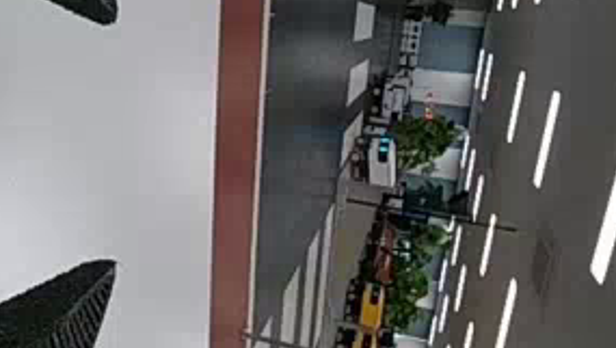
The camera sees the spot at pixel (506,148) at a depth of twenty-eight feet.
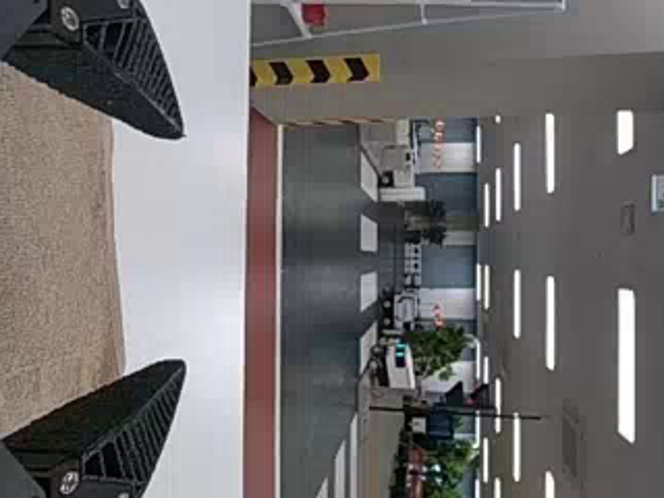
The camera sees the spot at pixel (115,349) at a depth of one foot.
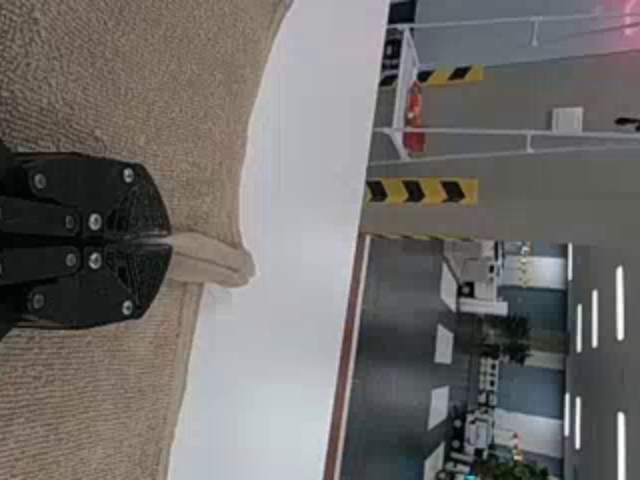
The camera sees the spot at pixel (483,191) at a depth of seven feet.
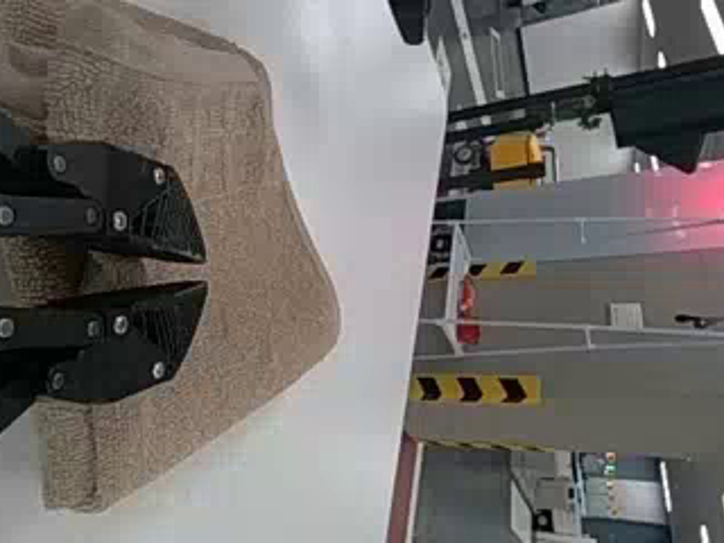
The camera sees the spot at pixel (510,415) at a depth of eight feet.
